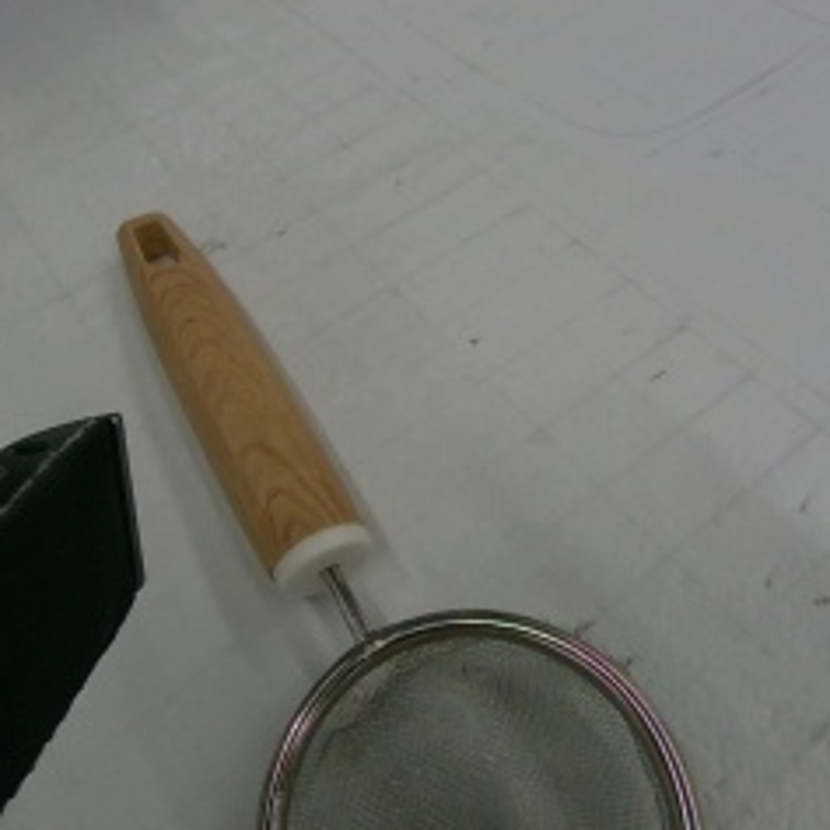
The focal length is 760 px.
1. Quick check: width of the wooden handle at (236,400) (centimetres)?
2.3 centimetres
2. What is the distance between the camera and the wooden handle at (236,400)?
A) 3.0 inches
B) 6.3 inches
B
